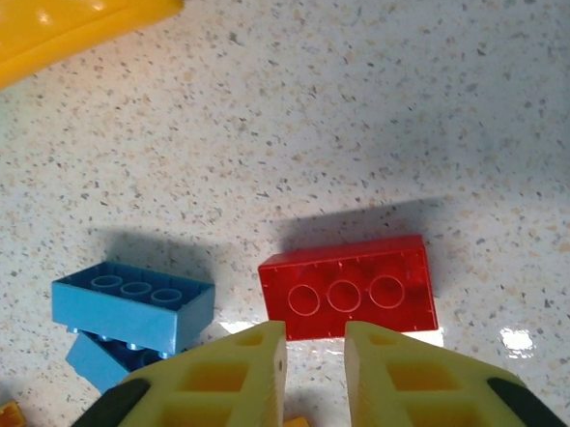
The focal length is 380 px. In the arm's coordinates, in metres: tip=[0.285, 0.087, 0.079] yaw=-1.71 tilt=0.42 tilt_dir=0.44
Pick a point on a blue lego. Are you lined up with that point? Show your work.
Blue lego: at (144, 308)
Going straight down, the gripper lands at: (346, 275)
Gap right in the image: about -0.082 m
Gap up in the image: about -0.018 m
Image right, in the arm's axes = (cos(yaw), sin(yaw)) = (cos(-1.71), sin(-1.71)) = (-0.139, -0.990)
Image up, in the arm's axes = (-sin(yaw), cos(yaw)) = (0.990, -0.139)
Move = gap right * image right + gap up * image up = -0.082 * (-0.139, -0.990) + (-0.018) * (0.990, -0.139) = (-0.006, 0.084) m
New position = tip + move = (0.285, 0.087) + (-0.006, 0.084) = (0.279, 0.171) m
Distance to move = sqrt((-0.006)^2 + 0.084^2) = 0.084 m
Lined up (within 0.02 m)? 0.084 >= 0.02, so no
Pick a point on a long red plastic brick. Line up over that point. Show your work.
Long red plastic brick: at (376, 281)
Going straight down, the gripper lands at: (346, 275)
Gap right in the image: about 0.010 m
Gap up in the image: about -0.003 m
Image right, in the arm's axes = (cos(yaw), sin(yaw)) = (cos(-1.71), sin(-1.71)) = (-0.139, -0.990)
Image up, in the arm's axes = (-sin(yaw), cos(yaw)) = (0.990, -0.139)
Move = gap right * image right + gap up * image up = 0.010 * (-0.139, -0.990) + (-0.003) * (0.990, -0.139) = (-0.004, -0.009) m
New position = tip + move = (0.285, 0.087) + (-0.004, -0.009) = (0.281, 0.078) m
Distance to move = sqrt((-0.004)^2 + (-0.009)^2) = 0.010 m
Already lined up (within 0.02 m)? 0.010 < 0.02, so yes
